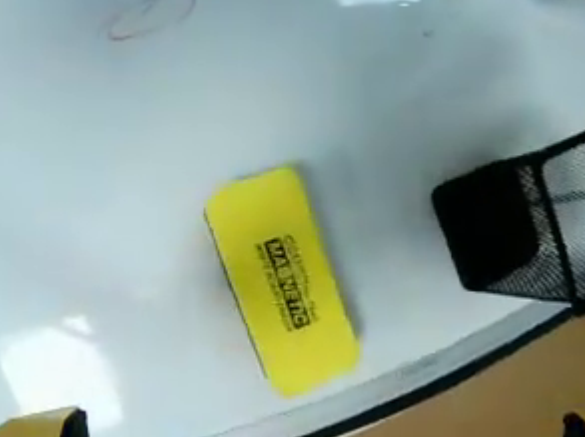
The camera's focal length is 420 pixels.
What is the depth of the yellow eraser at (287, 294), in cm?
21.1
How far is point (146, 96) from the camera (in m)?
0.212
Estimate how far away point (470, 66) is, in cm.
27.4
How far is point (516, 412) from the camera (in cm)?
123.4
